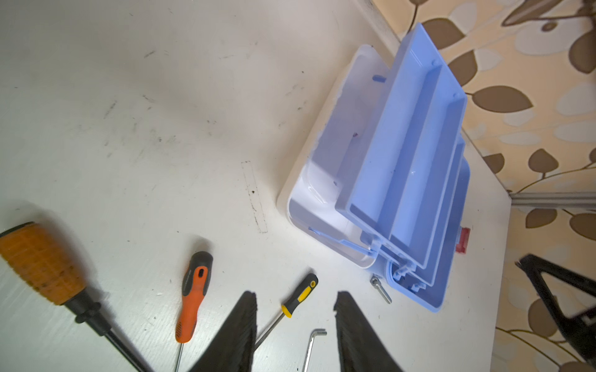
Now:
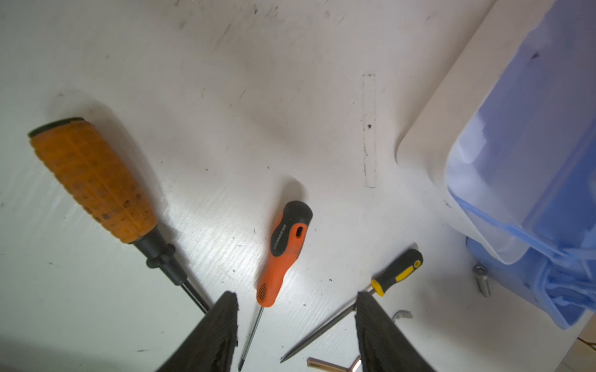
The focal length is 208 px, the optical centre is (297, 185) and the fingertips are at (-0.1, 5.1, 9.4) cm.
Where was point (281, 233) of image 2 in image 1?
[188, 276]
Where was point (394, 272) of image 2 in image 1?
[296, 294]
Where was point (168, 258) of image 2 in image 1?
[94, 312]
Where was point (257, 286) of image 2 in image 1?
[176, 327]
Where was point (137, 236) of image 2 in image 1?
[68, 297]
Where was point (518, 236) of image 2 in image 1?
[350, 246]
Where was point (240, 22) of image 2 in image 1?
[150, 147]
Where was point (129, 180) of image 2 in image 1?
[65, 257]
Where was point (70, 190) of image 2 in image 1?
[18, 271]
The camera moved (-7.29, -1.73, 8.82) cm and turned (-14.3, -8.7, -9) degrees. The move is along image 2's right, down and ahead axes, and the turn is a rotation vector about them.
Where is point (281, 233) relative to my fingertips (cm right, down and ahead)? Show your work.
Same point in image 1: (188, 276)
Lens distortion: small
Without the rotation = (188, 276) rotated by (14.3, 8.7, 9) degrees = (223, 202)
Disparity in x = 223 - 281 = -58 px
Pixels from centre = 223 - 297 = -74 px
Depth = (focal length * move right - pixels from centre * move ahead) / disparity = (208 * (-7.29) - (-74) * 8.82) / (-58) = (-1516.32 - (-652.68)) / (-58) = -863.64 / (-58) = 14.9 cm
Right of the camera ≈ -1.1 cm
Down from the camera ≈ 3.2 cm
From the fingertips = (right, down, depth) - fingertips = (-1.1, 3.2, 14.9) - (-0.1, 5.1, 9.4) = (-1.0, -1.9, 5.5) cm
If I closed now, would that point be between the fingertips? no
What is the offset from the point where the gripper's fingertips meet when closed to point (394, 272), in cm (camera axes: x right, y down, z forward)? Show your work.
Same point in image 1: (296, 294)
Lens distortion: small
Without the rotation = (296, 294) rotated by (14.3, 8.7, 9) degrees = (315, 236)
Disparity in x = 315 - 394 = -79 px
Pixels from centre = 315 - 297 = 18 px
Depth = (focal length * move right - pixels from centre * move ahead) / disparity = (208 * (-7.29) - 18 * 8.82) / (-79) = (-1516.32 - 158.76) / (-79) = -1675.08 / (-79) = 21.2 cm
Right of the camera ≈ 9.9 cm
Down from the camera ≈ 8.3 cm
From the fingertips = (right, down, depth) - fingertips = (9.9, 8.3, 21.2) - (-0.1, 5.1, 9.4) = (10.0, 3.2, 11.8) cm
If I closed now, would that point be between the fingertips? no
